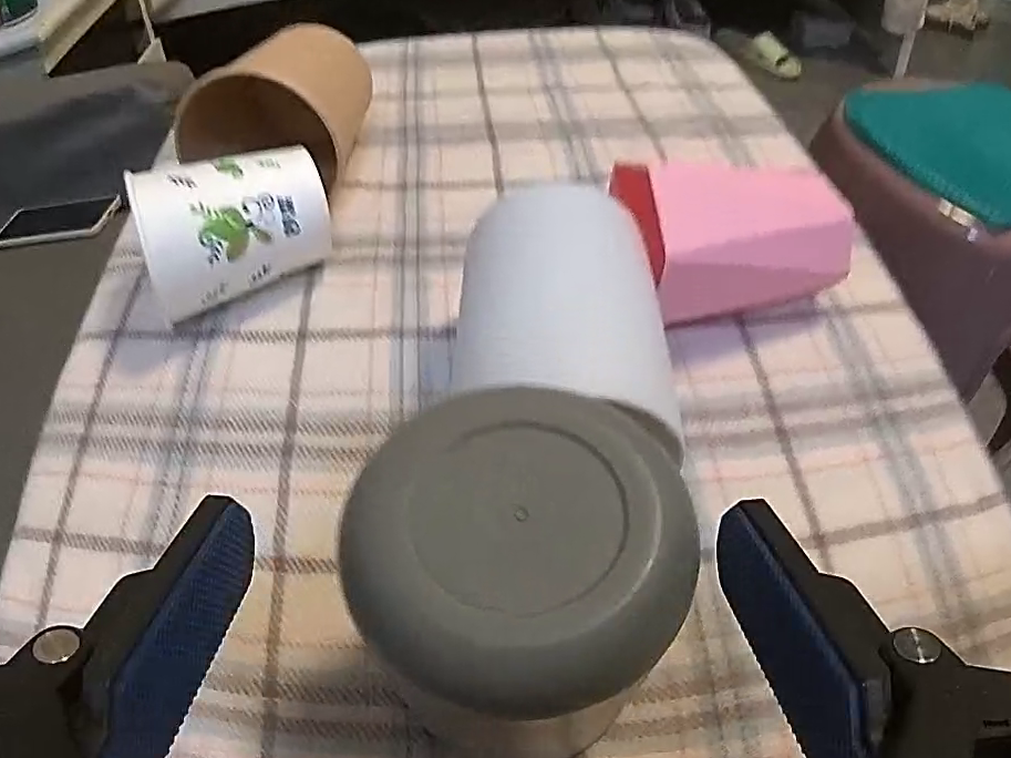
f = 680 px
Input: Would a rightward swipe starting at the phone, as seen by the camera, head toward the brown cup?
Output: yes
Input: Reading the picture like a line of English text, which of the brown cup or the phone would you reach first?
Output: the phone
